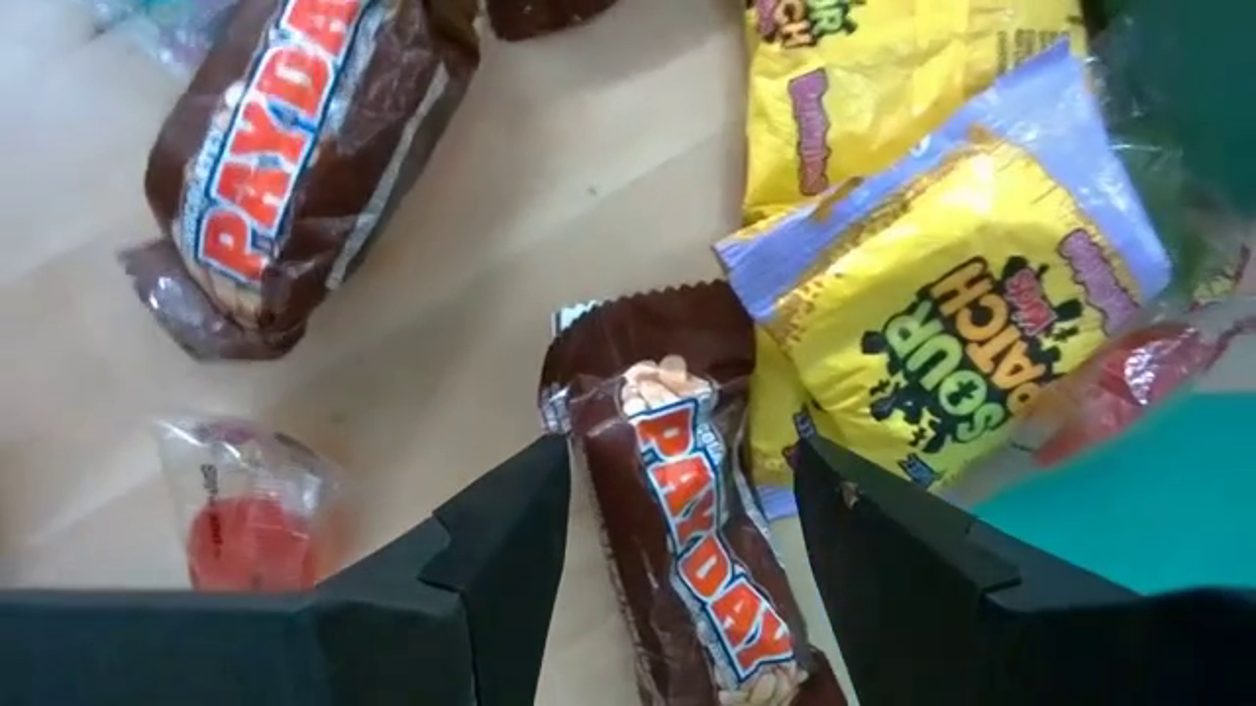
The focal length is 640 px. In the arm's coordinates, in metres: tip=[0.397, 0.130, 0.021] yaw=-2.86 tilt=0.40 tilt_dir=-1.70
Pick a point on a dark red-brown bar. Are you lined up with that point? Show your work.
Dark red-brown bar: at (691, 514)
Going straight down, the gripper lands at: (690, 468)
Error right in the picture ≈ 0.000 m
Error up in the picture ≈ -0.008 m
Picture right, in the arm's axes = (cos(yaw), sin(yaw)) = (cos(-2.86), sin(-2.86)) = (-0.961, -0.278)
Picture up, in the arm's axes = (-sin(yaw), cos(yaw)) = (0.278, -0.961)
Move = error right × picture right + error up × picture up = 0.000 × (-0.961, -0.278) + (-0.008) × (0.278, -0.961) = (-0.002, 0.008) m
Target = tip + move = (0.397, 0.130) + (-0.002, 0.008) = (0.395, 0.138) m
Distance to move = √((-0.002)² + 0.008²) = 0.008 m
Lined up (within 0.02 m)? 0.008 < 0.02, so yes
